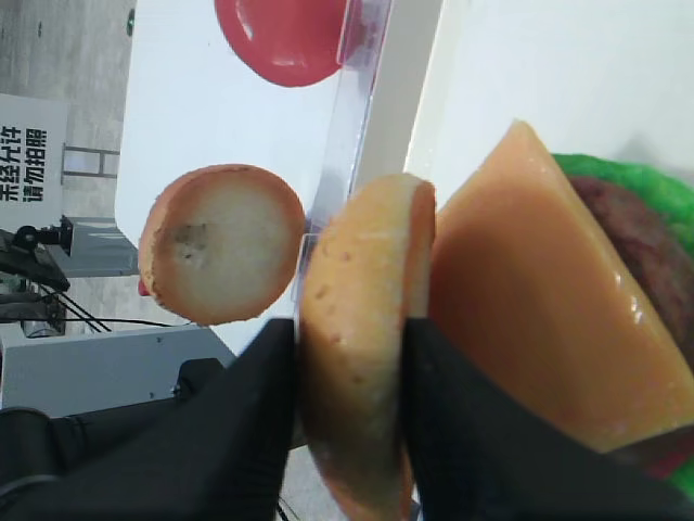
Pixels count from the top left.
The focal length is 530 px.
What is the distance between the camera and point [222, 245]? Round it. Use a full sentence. The estimated depth of point [222, 245] from the camera is 0.29 m.
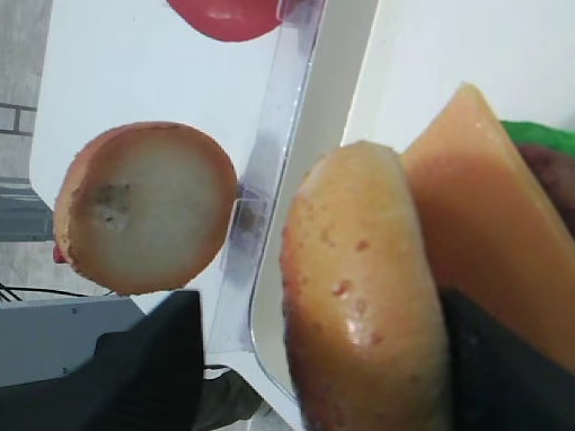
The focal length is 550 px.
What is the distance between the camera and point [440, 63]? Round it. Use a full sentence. The estimated depth of point [440, 63] from the camera is 0.23 m.
